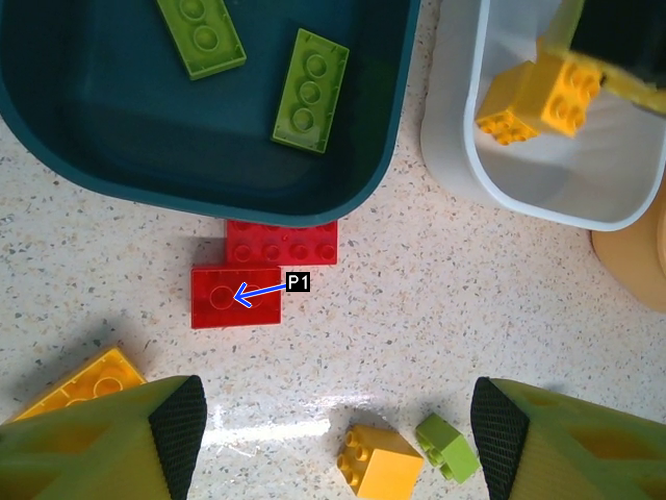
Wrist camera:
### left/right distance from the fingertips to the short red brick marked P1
left 5.5 cm

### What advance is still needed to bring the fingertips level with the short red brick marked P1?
11.5 cm

